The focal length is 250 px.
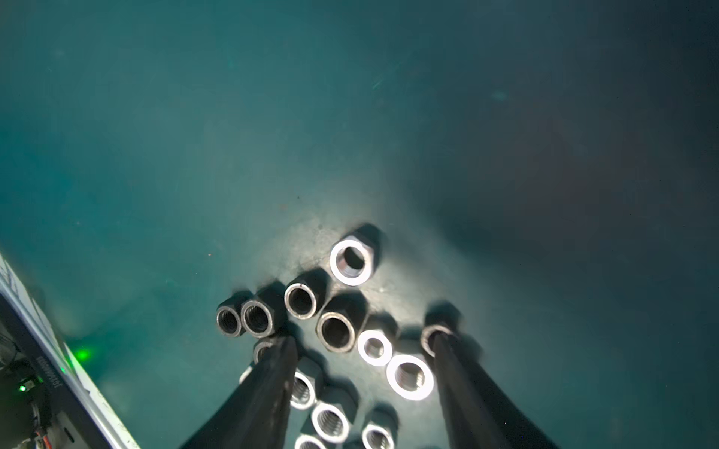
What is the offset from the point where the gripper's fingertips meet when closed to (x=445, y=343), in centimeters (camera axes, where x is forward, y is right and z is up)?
(-0.4, 2.7, 0.9)

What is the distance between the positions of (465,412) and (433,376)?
6.3cm

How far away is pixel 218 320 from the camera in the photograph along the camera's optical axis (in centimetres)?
16.2

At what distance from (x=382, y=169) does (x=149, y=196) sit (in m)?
0.168

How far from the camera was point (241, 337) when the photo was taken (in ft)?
0.564

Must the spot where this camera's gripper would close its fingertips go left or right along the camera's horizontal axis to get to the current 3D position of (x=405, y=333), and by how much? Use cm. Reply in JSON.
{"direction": "right", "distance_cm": 2.2}

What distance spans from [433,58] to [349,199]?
7.6 centimetres

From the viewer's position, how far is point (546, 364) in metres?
0.122

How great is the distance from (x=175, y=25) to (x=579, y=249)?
0.825 ft

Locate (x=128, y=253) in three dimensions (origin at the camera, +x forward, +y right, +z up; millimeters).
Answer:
(192, -174, -24)

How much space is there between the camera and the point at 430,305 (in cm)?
13.4

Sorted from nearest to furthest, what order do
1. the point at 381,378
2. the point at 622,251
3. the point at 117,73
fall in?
the point at 622,251
the point at 381,378
the point at 117,73

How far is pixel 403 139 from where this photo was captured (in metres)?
0.128

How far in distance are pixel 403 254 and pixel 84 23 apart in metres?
0.266

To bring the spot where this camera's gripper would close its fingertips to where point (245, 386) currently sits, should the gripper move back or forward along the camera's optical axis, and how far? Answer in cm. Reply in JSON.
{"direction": "back", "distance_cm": 2.6}

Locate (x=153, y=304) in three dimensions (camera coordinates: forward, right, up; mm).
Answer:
(191, -155, -60)

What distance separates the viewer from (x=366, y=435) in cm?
14.7

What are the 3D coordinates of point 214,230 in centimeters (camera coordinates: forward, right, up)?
(16.7, -9.5, -0.7)

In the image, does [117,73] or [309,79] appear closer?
[309,79]

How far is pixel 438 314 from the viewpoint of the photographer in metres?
0.133

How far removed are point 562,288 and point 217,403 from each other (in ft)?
0.757

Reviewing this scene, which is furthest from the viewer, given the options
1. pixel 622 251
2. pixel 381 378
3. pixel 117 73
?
pixel 117 73

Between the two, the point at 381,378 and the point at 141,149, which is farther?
the point at 141,149

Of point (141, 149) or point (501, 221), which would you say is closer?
point (501, 221)

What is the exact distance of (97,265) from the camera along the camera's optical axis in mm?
203

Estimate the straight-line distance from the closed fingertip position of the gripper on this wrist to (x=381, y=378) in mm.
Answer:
65

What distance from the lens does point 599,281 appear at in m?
0.112
